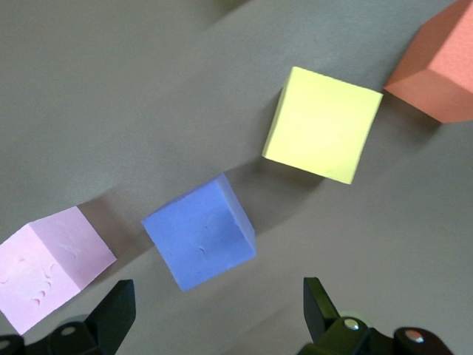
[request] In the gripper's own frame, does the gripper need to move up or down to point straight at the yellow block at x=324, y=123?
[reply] In the gripper frame, the vertical direction toward the yellow block at x=324, y=123 is up.
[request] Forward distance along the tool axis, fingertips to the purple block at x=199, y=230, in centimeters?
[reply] 3.3 centimeters more.
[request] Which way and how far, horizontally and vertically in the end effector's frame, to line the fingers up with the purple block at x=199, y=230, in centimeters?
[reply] Go 1.5 centimeters to the left and 2.1 centimeters up.
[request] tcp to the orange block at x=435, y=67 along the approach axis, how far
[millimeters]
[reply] 27 millimeters.
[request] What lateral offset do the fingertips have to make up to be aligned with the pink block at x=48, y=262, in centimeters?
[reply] 12.6 centimeters to the left or so.
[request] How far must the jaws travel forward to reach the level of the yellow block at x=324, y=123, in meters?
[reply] Looks like 0.032 meters.
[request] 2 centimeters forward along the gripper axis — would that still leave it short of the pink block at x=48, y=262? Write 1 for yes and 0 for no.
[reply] 1
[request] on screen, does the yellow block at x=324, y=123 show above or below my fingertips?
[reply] In the image, the yellow block at x=324, y=123 is above the fingertips.
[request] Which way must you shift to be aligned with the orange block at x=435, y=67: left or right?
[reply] Confirmed: right.
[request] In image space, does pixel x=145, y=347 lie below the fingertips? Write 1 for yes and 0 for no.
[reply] 1.
